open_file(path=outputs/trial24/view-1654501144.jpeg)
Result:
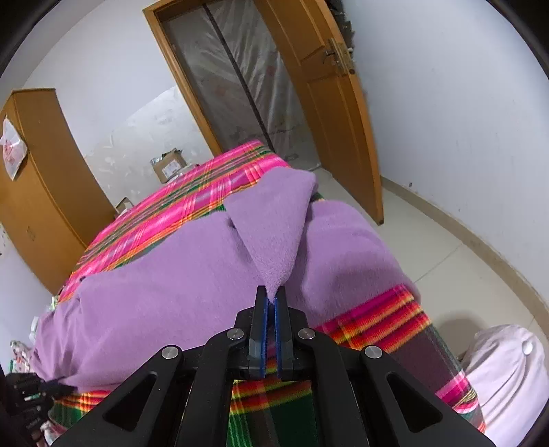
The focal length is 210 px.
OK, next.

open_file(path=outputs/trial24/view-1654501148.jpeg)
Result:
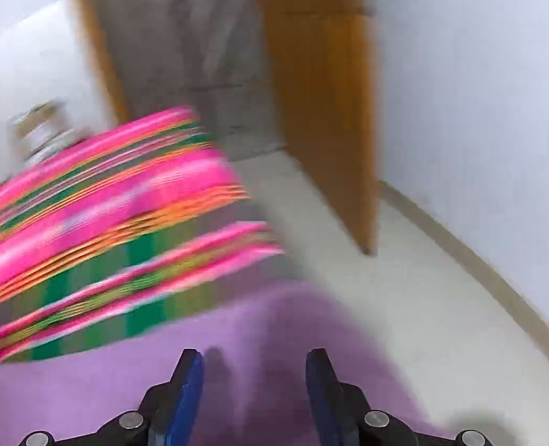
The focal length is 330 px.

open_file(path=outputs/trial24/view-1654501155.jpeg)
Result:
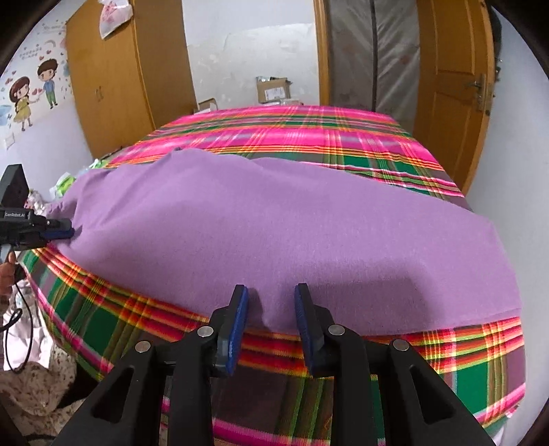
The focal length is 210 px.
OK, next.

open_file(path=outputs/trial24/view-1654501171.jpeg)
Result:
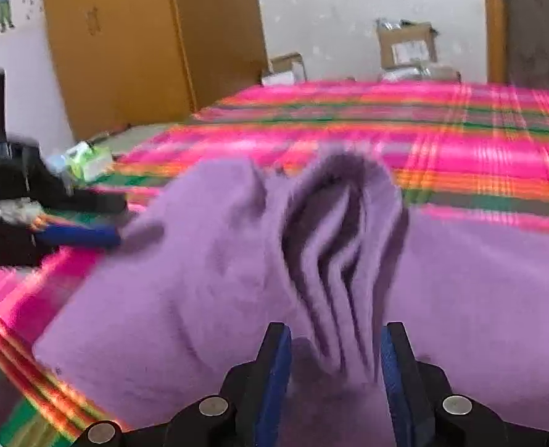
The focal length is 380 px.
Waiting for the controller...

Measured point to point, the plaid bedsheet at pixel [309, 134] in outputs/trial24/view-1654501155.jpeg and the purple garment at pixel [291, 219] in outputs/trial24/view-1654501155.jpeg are 26.9 centimetres apart.
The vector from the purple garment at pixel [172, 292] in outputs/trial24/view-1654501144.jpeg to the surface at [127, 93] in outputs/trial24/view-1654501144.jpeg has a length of 164.8 centimetres.
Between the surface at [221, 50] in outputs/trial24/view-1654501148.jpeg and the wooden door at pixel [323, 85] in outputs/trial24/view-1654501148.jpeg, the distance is 81.0 centimetres.
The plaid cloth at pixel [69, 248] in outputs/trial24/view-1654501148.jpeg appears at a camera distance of 25.8 centimetres.
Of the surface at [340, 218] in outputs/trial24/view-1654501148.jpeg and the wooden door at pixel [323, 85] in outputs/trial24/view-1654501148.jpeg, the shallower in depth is the wooden door at pixel [323, 85] in outputs/trial24/view-1654501148.jpeg.
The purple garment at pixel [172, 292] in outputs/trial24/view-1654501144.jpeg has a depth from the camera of 16.8 centimetres.
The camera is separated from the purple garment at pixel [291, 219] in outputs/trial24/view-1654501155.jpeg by 16.4 centimetres.
